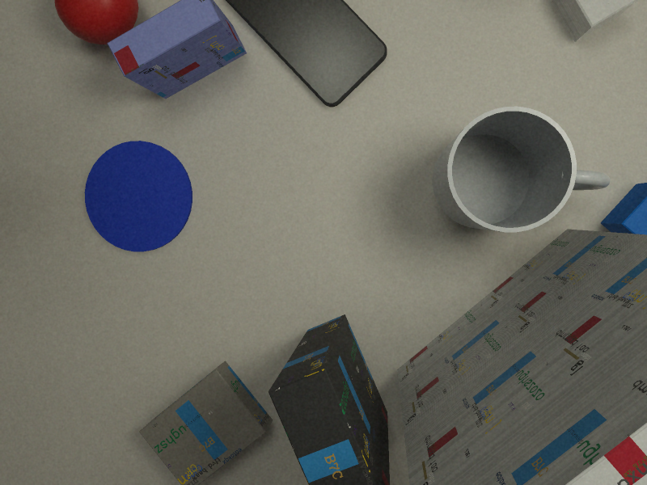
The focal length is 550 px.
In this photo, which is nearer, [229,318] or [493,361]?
[493,361]

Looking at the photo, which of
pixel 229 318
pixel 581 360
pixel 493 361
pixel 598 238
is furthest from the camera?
pixel 229 318

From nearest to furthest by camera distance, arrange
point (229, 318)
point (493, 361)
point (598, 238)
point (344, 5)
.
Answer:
point (493, 361) → point (598, 238) → point (344, 5) → point (229, 318)

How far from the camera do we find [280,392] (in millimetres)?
317

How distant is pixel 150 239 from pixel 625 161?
1.356 feet

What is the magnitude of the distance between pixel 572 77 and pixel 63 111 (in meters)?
0.447

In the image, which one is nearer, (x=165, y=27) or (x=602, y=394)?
(x=602, y=394)

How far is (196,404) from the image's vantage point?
47.6 centimetres

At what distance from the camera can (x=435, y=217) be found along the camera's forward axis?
47.6cm

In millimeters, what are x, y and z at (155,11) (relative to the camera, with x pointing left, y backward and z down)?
(149, -493, -205)

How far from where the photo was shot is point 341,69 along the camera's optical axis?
470 millimetres

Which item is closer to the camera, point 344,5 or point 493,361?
point 493,361

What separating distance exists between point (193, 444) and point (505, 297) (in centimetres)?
28.9

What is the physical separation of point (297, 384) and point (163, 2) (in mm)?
365

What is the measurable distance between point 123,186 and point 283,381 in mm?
267

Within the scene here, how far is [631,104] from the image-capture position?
0.456 metres

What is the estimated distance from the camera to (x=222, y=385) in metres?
0.472

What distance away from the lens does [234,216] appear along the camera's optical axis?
0.494 meters

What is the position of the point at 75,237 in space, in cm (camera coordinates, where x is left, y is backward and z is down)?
(22.8, -51.1, -0.5)

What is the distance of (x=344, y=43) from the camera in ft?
1.539

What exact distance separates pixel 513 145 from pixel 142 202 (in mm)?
326

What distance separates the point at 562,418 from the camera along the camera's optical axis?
22.6 cm

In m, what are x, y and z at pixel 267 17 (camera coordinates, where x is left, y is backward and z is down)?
(0.048, -0.475, -0.193)
